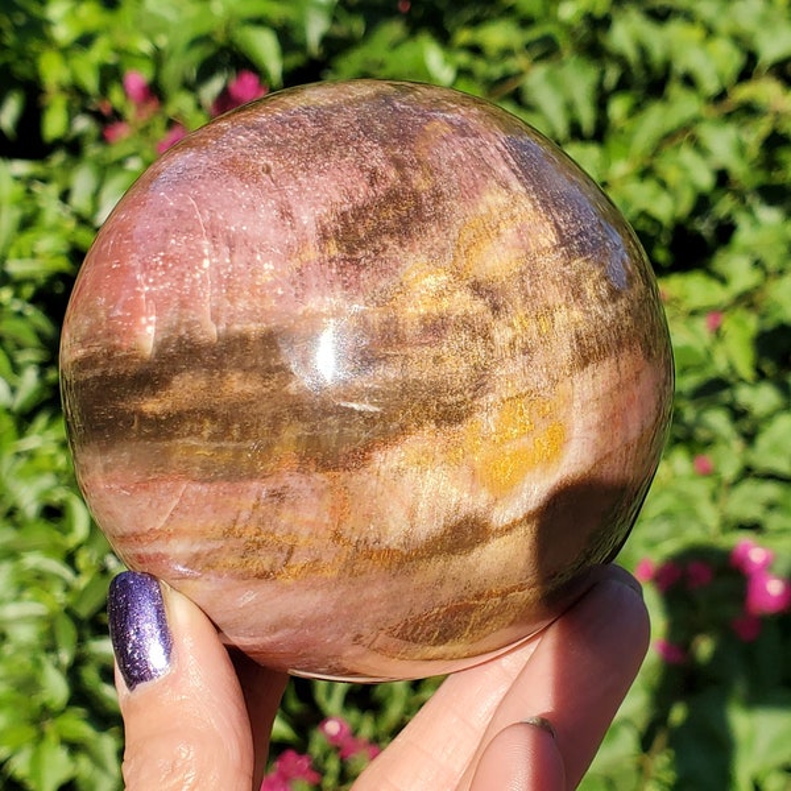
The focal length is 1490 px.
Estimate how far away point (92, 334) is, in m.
0.35
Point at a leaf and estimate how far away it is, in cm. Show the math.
Pixel: (741, 342)
Opposite edges: (737, 309), (745, 380)
Span in the image = sqrt((745 - 737)**2 + (380 - 309)**2) = 71 px
Physical span ~ 2.8 cm
Distance = focal length * physical span / span in the image = 1490 * 2.8 / 71 = 58.8 cm
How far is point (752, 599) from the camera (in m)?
0.51
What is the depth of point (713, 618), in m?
0.52
